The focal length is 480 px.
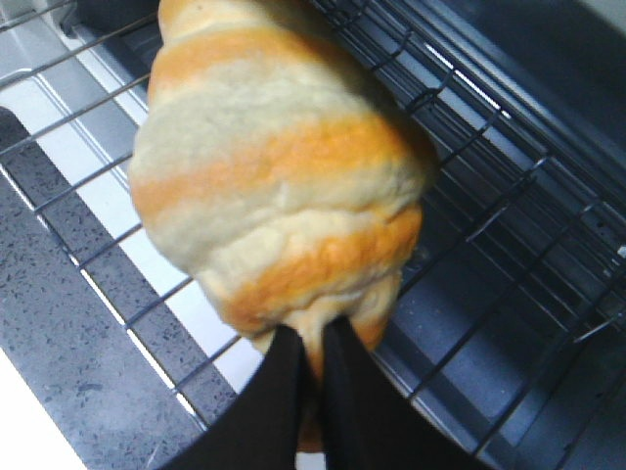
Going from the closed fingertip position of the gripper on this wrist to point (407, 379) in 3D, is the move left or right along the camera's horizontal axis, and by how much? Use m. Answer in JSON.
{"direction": "right", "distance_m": 0.036}

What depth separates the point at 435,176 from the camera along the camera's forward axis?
13.1 cm

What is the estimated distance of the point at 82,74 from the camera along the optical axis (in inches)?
8.46

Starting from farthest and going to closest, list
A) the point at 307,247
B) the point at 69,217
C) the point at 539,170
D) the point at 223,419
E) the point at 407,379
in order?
the point at 539,170, the point at 69,217, the point at 407,379, the point at 307,247, the point at 223,419

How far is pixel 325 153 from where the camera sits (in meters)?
0.11

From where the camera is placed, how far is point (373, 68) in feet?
0.86

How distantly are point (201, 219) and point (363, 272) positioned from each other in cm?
4.0

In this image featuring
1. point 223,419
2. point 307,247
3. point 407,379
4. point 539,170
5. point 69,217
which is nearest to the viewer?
point 223,419

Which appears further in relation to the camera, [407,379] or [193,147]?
[407,379]

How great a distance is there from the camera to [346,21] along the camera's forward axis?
28.0 centimetres

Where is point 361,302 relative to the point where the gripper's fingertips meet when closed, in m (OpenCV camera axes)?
(0.010, -0.013, 0.002)

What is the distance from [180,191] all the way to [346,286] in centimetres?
4.5

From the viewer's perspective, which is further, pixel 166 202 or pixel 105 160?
pixel 105 160

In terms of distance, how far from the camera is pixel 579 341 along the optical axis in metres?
0.22

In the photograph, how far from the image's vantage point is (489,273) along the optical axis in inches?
9.04

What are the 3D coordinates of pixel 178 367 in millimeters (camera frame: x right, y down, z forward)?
(-59, 61, 205)

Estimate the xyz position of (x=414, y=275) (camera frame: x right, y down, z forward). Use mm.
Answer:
(45, 23, 220)

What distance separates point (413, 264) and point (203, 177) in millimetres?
137

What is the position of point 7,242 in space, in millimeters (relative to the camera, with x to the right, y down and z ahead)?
(-136, 8, 213)

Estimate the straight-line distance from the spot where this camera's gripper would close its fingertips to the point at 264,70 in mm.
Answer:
72

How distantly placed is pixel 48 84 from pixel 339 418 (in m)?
0.20

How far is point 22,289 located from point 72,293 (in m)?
0.02

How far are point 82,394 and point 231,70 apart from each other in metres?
0.15

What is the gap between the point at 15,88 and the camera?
0.671 ft

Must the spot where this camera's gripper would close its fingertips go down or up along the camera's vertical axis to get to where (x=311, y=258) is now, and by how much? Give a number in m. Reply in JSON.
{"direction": "up", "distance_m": 0.024}

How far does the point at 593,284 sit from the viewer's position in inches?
9.24
